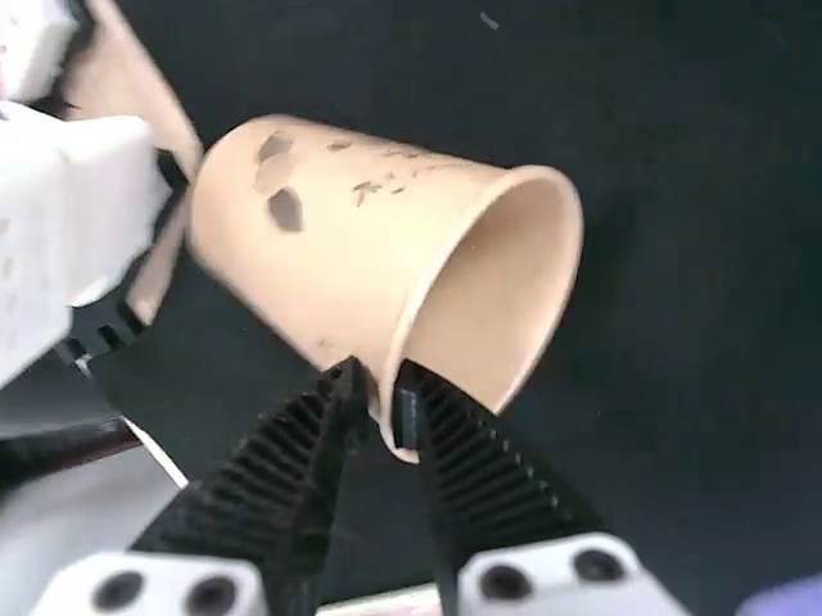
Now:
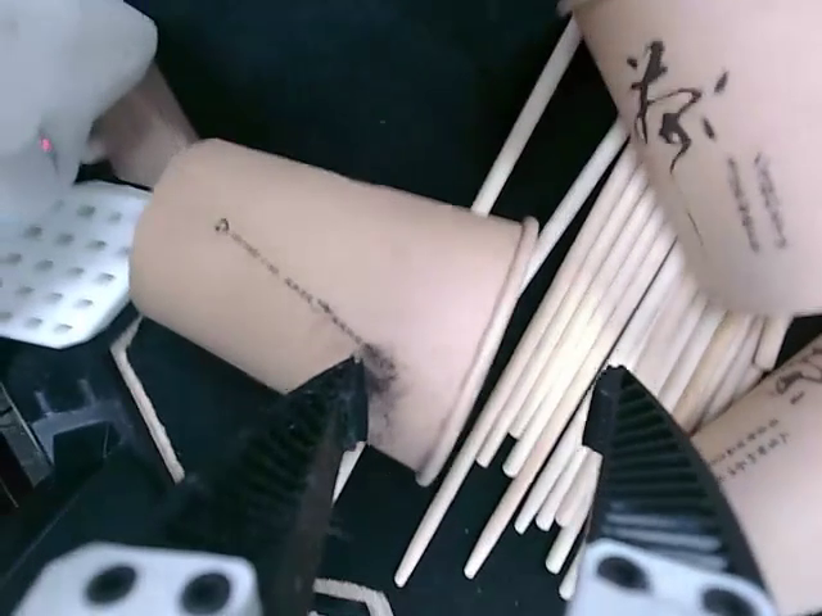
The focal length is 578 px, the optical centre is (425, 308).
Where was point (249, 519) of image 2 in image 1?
on the gripper
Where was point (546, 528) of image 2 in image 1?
out of view
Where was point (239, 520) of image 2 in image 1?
on the gripper
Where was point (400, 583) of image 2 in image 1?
out of view
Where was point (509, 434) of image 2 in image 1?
out of view
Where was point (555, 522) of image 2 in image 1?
out of view
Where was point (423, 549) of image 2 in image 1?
out of view
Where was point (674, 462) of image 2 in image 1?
on the gripper
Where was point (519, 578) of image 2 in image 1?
out of view
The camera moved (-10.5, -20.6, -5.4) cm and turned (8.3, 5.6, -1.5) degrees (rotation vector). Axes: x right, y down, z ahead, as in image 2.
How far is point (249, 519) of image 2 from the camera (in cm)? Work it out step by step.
In image 1: it moves with the camera, so can't triangulate
Depth by eye ≈ 8.8 cm
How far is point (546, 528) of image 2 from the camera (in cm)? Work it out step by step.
In image 1: out of view, so can't triangulate
Depth by eye ≈ 22.2 cm
